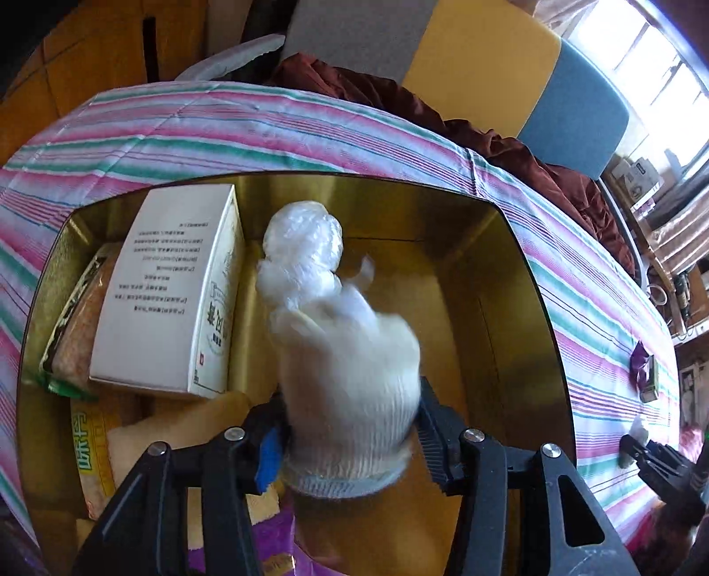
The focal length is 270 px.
Prompt: Would you say point (x=488, y=277) or point (x=359, y=107) is farther from the camera?
Response: point (x=359, y=107)

Prompt: Please compare point (x=339, y=361) and point (x=260, y=101) and say which is nearer to the camera.
Response: point (x=339, y=361)

Prompt: If you measured straight from point (x=359, y=107) to point (x=488, y=277) with a ruler, what would you get? (in meters) Leave out the unit.
Response: 0.255

Prompt: Which one is farther, camera-wise: point (x=574, y=285) or point (x=301, y=369)?
Response: point (x=574, y=285)

